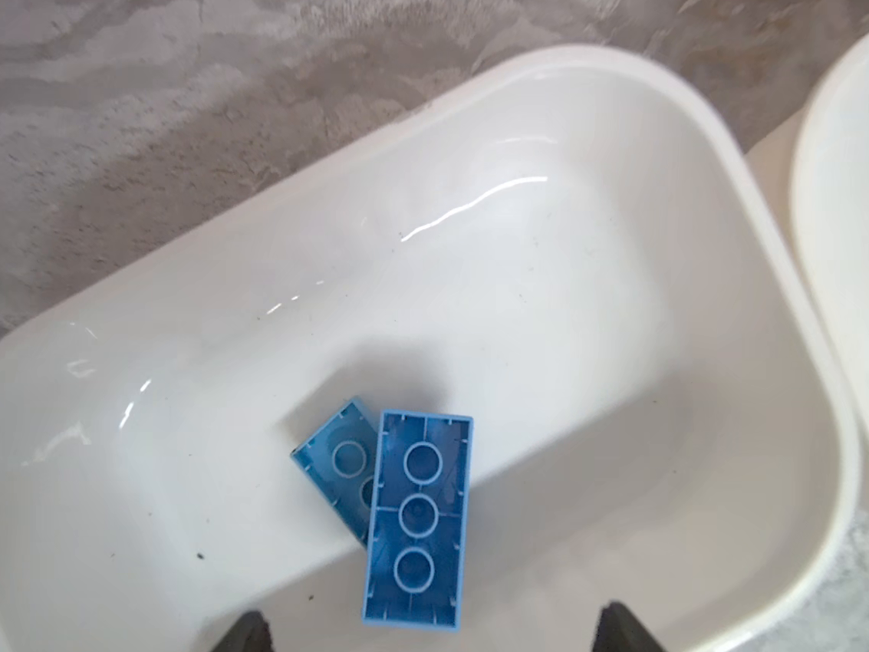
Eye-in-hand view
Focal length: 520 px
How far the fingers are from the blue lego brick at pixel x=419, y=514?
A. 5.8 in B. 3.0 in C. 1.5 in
B.
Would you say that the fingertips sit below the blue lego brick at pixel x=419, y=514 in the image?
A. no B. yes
B.
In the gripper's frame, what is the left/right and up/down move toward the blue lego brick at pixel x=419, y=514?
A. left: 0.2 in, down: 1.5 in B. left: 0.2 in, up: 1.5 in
A.
